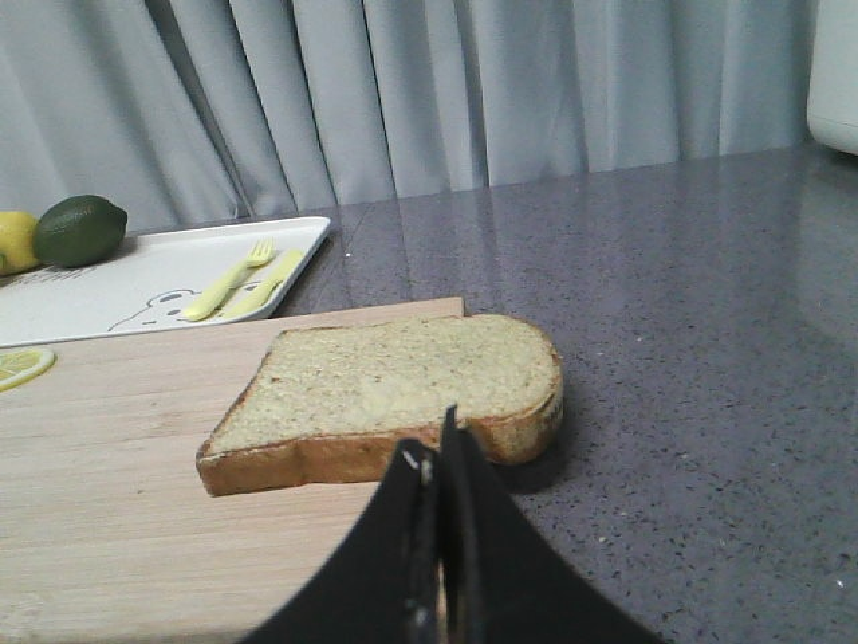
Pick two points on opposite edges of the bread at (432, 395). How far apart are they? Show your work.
Real size ≈ 14.1 cm
Edges: (224, 416), (561, 382)
Size in the image = √((561 − 224)² + (416 − 382)²) = 339 px
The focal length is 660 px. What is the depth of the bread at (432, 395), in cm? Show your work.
Depth = focal length × real size / size in the image = 660 × 14.1 / 339 = 27.5 cm
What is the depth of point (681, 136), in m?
0.73
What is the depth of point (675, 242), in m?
0.50
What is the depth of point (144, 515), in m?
0.25
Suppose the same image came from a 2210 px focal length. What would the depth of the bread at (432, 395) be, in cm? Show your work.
Depth = focal length × real size / size in the image = 2210 × 14.1 / 339 = 91.9 cm
